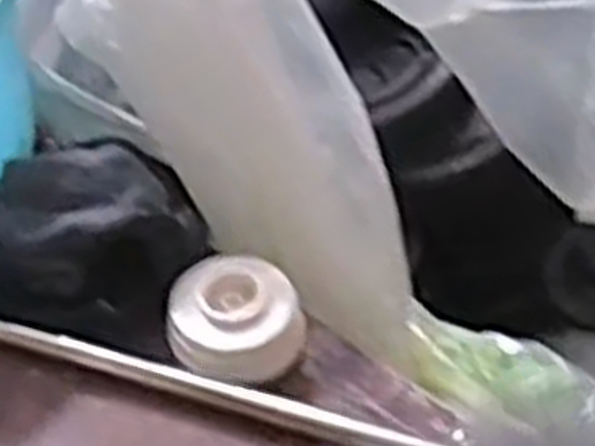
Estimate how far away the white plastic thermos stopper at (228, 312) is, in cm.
63.9
